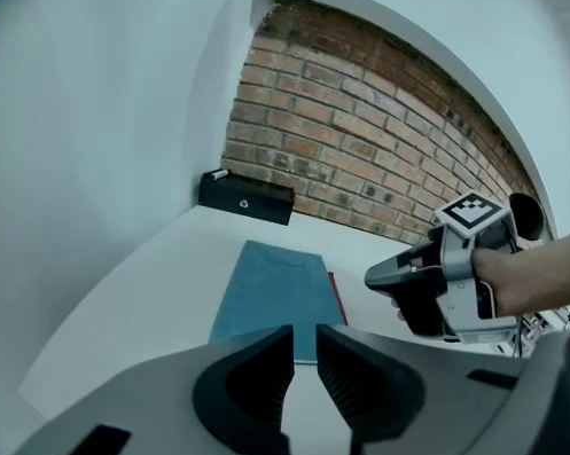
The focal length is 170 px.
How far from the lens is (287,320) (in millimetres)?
179

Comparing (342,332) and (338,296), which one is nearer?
(342,332)

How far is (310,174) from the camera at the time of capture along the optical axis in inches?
21.44

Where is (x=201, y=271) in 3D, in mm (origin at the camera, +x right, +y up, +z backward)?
(-120, -60, -231)

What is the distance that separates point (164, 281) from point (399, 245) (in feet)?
2.35

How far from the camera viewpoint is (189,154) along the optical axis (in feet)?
1.20

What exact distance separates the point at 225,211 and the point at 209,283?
257mm

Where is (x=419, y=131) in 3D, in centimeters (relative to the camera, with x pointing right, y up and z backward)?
(46.4, 35.4, -47.2)

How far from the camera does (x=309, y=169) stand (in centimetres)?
53.8

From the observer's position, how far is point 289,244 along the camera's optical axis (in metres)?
0.37

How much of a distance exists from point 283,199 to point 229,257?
0.21m

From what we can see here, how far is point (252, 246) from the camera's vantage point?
1.003 feet

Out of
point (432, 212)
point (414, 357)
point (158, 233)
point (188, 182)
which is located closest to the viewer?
point (414, 357)

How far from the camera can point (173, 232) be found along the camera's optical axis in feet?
0.98

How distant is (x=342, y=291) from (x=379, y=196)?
1.460 feet

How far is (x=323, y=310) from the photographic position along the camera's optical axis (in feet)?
0.67

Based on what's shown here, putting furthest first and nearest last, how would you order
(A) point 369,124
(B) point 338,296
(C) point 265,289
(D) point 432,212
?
(D) point 432,212 → (A) point 369,124 → (B) point 338,296 → (C) point 265,289

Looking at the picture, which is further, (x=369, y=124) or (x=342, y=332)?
(x=369, y=124)

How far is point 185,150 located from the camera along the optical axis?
0.34 metres

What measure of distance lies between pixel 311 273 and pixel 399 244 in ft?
1.73

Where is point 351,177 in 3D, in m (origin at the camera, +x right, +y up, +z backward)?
(0.219, 0.172, -0.545)

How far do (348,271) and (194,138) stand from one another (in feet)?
1.48

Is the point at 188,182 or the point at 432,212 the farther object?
the point at 432,212
